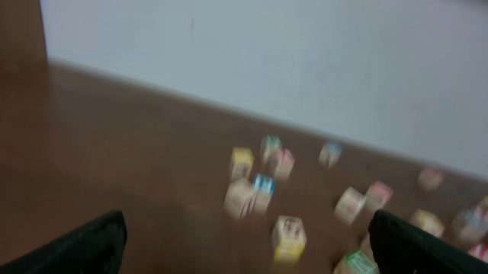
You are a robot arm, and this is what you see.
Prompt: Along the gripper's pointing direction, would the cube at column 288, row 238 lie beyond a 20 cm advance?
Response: nope

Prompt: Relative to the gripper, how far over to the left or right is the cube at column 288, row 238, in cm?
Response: right: 4.9 cm

